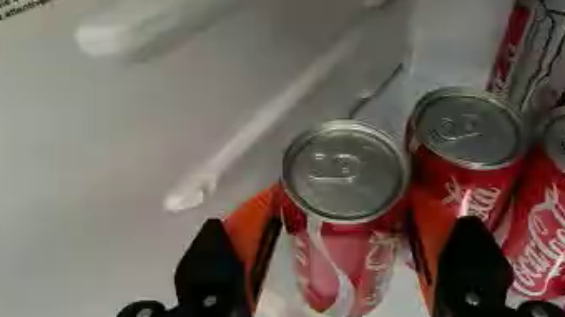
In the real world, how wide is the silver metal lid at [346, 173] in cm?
The width across the silver metal lid at [346, 173] works out to 4.9 cm.
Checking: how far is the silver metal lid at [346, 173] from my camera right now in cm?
The distance from the camera to the silver metal lid at [346, 173] is 16.5 cm.
